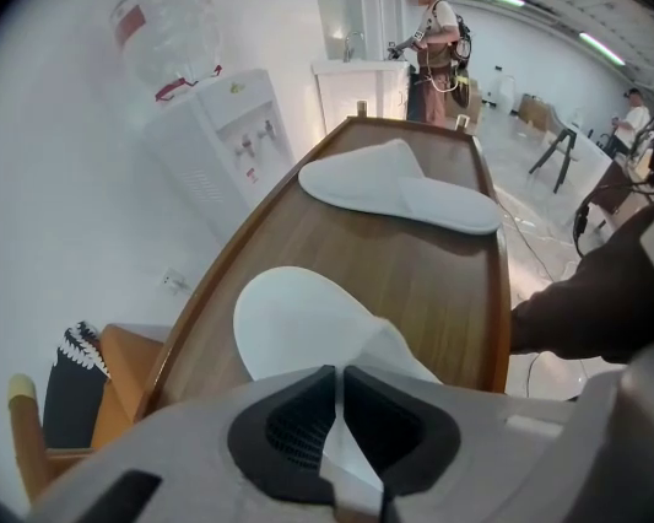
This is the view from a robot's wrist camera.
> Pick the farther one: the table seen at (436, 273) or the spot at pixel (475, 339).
The table seen at (436, 273).
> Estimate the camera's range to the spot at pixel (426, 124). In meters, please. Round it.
About 0.33 meters.
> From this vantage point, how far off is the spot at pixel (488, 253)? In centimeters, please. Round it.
About 16 centimeters.
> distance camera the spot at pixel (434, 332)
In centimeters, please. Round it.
About 14 centimeters.
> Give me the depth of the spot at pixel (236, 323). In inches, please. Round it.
About 6 inches.
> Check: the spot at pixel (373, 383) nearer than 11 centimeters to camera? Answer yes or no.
Yes.
